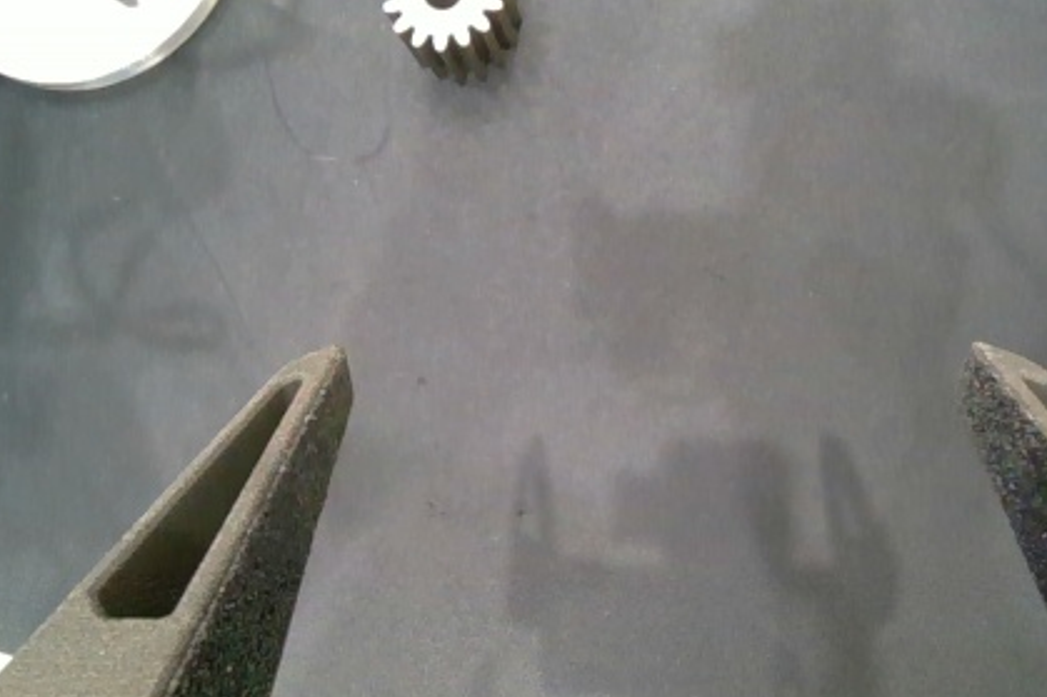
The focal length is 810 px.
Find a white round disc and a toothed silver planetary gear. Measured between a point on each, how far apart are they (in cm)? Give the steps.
White round disc: at (66, 28), depth ≈ 30.1 cm
Toothed silver planetary gear: at (451, 6), depth ≈ 27.5 cm
Gap across the image ≈ 14.9 cm
Depth gap = 30.1 - 27.5 = 2.6 cm
Total distance = √(gap across the image² + depth gap²) = √(14.9² + 2.6²) = 15.1 cm
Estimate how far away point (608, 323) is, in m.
0.283
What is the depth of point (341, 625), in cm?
29.4
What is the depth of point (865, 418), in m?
0.271
